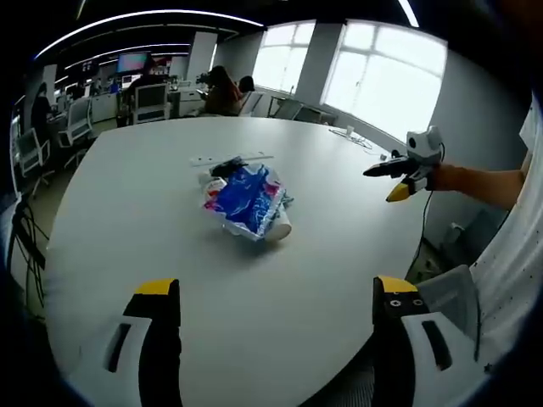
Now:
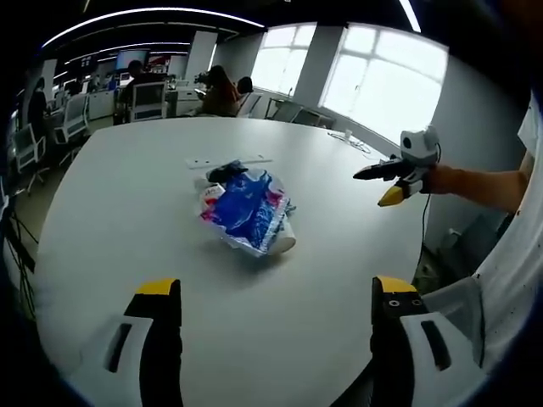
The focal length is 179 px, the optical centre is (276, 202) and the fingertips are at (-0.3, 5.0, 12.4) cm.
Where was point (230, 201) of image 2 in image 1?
[231, 192]
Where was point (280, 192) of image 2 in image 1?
[276, 183]
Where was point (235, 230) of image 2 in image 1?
[234, 216]
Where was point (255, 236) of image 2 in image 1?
[253, 222]
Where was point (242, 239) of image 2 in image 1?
[240, 224]
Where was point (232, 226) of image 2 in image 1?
[231, 213]
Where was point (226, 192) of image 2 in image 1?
[228, 185]
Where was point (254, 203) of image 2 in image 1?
[251, 193]
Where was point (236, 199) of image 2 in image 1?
[236, 191]
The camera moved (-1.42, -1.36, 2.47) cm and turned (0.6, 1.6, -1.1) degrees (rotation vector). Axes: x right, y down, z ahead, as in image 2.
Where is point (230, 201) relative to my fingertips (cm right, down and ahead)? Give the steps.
Same point in image 1: (231, 192)
Lens distortion: small
Corrected for the turn = (231, 192) rotated by (-0.6, -1.6, 1.1) degrees = (226, 193)
Parallax in y = 193 - 201 = -8 px, too small to triangulate
Estimated depth ~ 26.7 cm
Right of the camera = (x - centre x) * depth / focal length = (230 - 276) * 26.7 / 179 = -6.9 cm
Down from the camera = (y - centre y) * depth / focal length = (201 - 202) * 26.7 / 179 = -0.1 cm
From the fingertips = (right, down, depth) - fingertips = (-6.9, -0.1, 26.7) - (-0.3, 5.0, 12.4) = (-6.6, -5.1, 14.3) cm
If I closed now, would that point be between the fingertips? no
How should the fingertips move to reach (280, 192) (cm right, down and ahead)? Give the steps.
Same point in image 1: (276, 183)
Lens distortion: small
Corrected for the turn = (276, 183) rotated by (-0.6, -1.6, 1.1) degrees = (271, 185)
Parallax in x = 271 - 280 = -9 px, too small to triangulate
Estimated depth ~ 31.7 cm
Right of the camera = (x - centre x) * depth / focal length = (280 - 276) * 31.7 / 179 = 0.7 cm
Down from the camera = (y - centre y) * depth / focal length = (192 - 202) * 31.7 / 179 = -1.8 cm
From the fingertips = (right, down, depth) - fingertips = (0.7, -1.8, 31.7) - (-0.3, 5.0, 12.4) = (1.0, -6.8, 19.3) cm
If I closed now, would that point be between the fingertips? no
